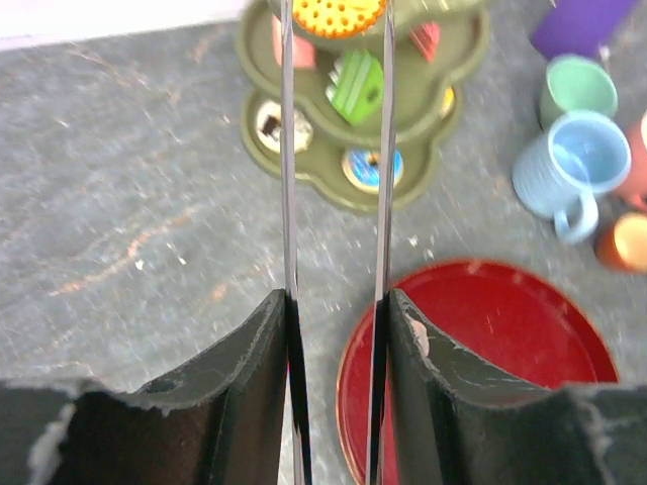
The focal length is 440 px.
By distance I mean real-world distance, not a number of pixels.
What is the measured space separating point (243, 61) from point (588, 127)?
38.0 centimetres

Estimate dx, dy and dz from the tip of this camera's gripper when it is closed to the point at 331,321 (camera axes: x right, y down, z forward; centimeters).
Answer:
(0.4, 6.9, 33.7)

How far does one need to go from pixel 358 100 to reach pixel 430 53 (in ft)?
0.315

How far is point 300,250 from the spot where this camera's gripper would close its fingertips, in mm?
361

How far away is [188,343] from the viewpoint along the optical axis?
480 millimetres

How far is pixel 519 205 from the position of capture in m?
0.524

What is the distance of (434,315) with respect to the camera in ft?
1.591

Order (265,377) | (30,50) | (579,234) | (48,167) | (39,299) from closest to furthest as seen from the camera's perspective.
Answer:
(265,377) < (579,234) < (39,299) < (48,167) < (30,50)

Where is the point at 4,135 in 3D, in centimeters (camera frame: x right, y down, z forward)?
(-38.8, -13.0, 54.7)

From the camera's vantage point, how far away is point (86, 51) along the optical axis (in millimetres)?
582

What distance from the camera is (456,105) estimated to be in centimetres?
54.4

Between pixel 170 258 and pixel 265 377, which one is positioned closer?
pixel 265 377

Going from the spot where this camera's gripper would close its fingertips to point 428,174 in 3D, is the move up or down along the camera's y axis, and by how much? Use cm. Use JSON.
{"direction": "up", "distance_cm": 10.1}

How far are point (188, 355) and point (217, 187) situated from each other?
196 mm

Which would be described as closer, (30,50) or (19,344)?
(19,344)

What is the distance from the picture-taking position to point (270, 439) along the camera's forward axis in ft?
0.335

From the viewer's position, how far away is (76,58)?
1.899ft

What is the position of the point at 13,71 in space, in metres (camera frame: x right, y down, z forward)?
(-0.395, -0.219, 0.573)

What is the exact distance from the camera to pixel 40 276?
500mm

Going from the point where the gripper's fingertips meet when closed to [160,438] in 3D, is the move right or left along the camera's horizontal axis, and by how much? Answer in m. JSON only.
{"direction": "left", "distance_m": 0.023}

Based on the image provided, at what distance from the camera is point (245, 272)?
50.1 cm

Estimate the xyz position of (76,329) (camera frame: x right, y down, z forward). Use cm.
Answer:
(-26.8, 9.5, 48.4)

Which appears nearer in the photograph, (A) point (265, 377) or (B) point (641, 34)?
(A) point (265, 377)

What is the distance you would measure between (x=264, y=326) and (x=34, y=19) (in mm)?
668

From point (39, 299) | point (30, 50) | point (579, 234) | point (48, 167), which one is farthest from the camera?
point (30, 50)

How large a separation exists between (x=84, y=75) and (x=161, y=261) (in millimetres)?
274

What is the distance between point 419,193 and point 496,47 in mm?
254
